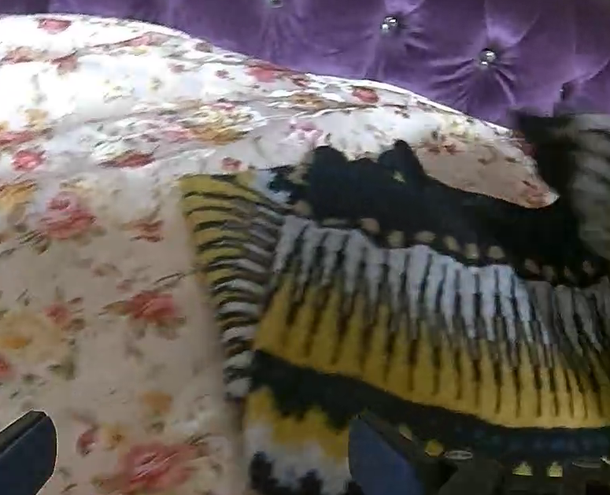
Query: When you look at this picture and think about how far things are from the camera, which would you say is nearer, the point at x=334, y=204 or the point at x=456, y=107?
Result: The point at x=334, y=204
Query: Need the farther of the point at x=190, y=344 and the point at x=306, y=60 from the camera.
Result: The point at x=306, y=60
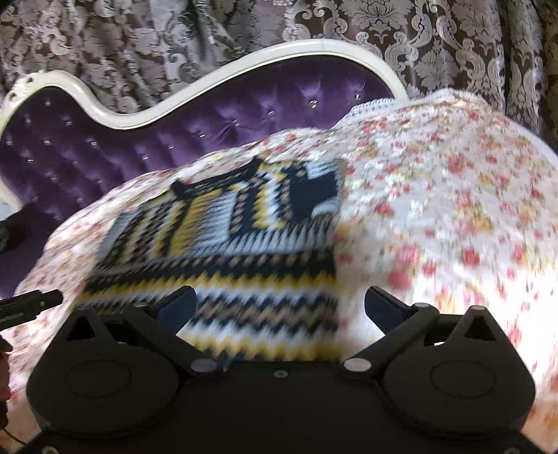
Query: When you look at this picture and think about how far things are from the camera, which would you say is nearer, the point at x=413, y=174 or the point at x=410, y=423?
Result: The point at x=410, y=423
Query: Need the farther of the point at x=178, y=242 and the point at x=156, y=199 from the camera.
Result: The point at x=156, y=199
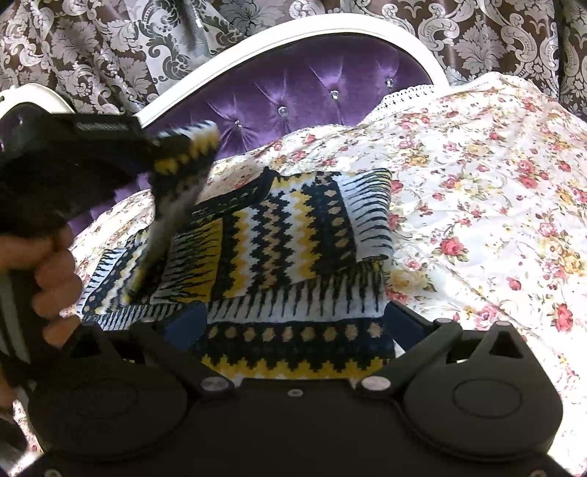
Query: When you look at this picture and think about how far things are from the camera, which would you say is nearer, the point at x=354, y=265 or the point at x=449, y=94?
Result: The point at x=354, y=265
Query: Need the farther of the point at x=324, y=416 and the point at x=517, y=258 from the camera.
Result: The point at x=517, y=258
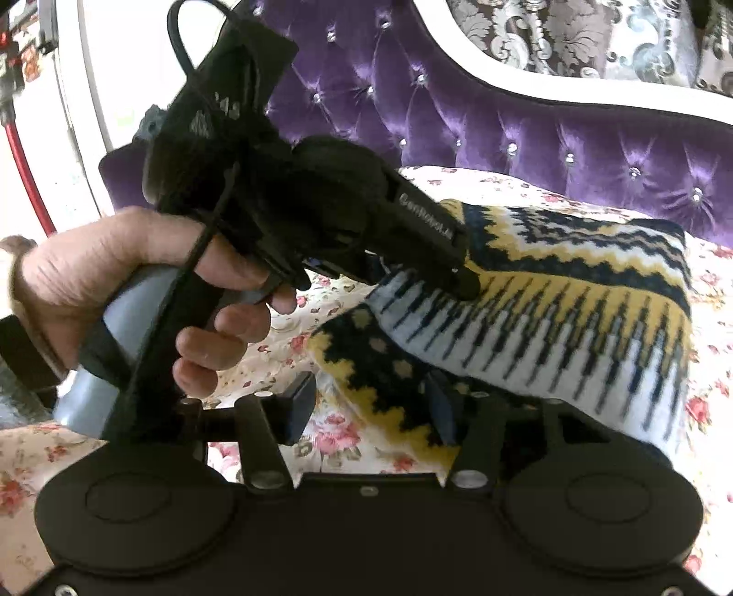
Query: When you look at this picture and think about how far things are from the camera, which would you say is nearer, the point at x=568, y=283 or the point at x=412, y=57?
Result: The point at x=568, y=283
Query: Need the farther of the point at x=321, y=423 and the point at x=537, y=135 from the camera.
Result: The point at x=537, y=135
